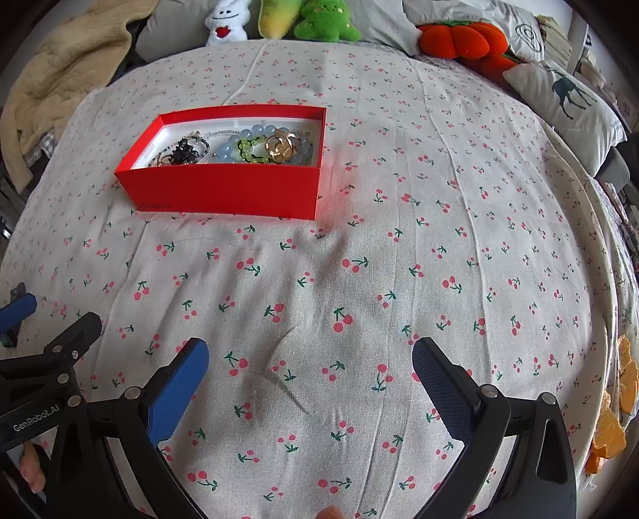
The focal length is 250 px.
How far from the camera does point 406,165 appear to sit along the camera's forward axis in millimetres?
232

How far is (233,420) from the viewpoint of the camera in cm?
12.0

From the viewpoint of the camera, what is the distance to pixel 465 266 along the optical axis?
17.8 cm

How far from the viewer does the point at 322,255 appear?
0.594 feet

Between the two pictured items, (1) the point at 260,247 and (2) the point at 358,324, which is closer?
(2) the point at 358,324

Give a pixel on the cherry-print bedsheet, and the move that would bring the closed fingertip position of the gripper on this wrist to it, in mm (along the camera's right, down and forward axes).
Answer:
(360, 280), offset (32, -29, 42)

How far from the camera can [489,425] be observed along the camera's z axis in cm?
4.6

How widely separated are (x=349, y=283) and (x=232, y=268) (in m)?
0.087

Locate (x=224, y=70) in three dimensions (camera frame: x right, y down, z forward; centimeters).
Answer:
(-16.0, -36.4, 31.5)

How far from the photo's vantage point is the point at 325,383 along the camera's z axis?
0.135 m

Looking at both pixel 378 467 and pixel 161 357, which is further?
pixel 161 357

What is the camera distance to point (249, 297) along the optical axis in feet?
0.546

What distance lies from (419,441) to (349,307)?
103 millimetres

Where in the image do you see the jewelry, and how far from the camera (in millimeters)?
(240, 150), 178 millimeters

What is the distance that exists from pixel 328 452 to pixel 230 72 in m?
0.524

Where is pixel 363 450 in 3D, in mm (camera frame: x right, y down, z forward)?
(30, 106, 114)

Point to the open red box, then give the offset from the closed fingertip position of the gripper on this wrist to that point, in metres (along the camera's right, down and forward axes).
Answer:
(224,192), offset (-0.070, -0.097, 0.046)

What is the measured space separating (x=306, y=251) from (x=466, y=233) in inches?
5.78

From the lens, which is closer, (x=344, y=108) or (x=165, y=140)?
(x=165, y=140)

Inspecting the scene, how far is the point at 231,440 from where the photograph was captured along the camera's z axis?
11.3 centimetres
